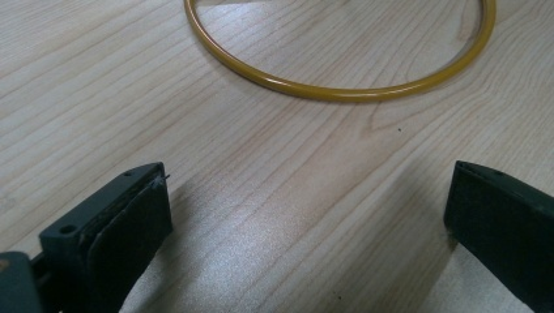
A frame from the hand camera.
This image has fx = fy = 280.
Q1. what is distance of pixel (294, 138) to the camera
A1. Roughly 10.8 cm from the viewpoint.

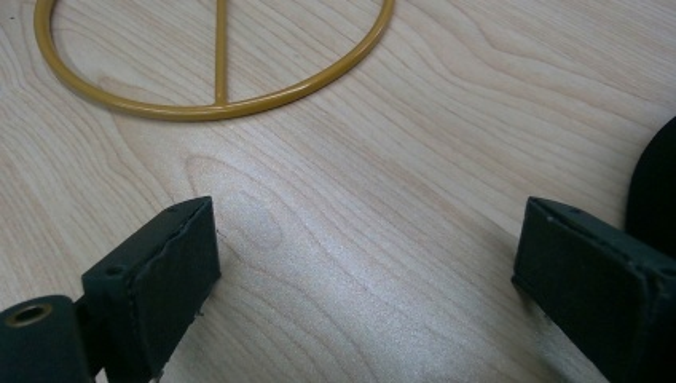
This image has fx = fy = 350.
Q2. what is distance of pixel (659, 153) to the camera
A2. Roughly 10.0 cm from the viewpoint.

